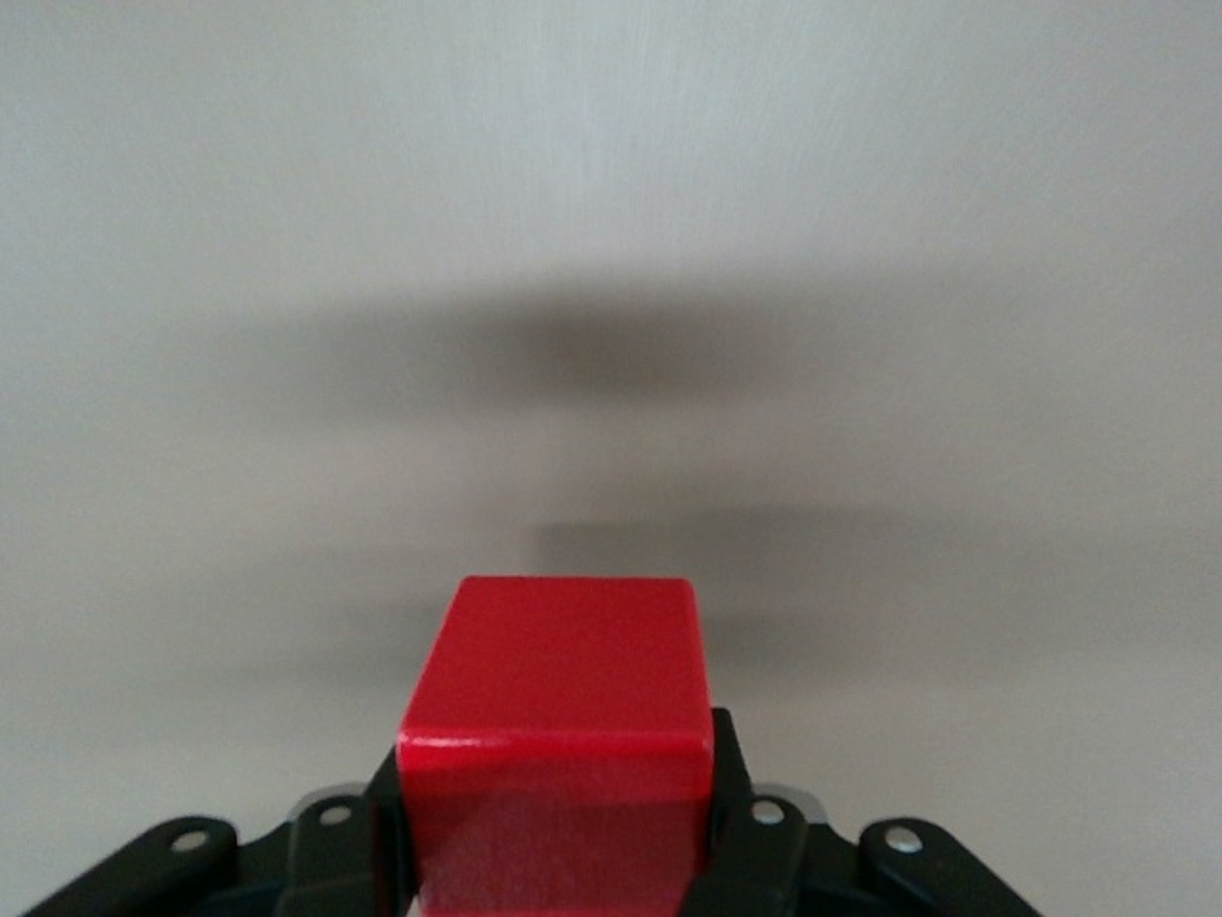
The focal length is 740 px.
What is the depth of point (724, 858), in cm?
10.1
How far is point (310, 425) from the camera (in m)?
0.19
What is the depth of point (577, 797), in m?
0.11
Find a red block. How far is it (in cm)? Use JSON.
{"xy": [558, 726], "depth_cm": 11.2}
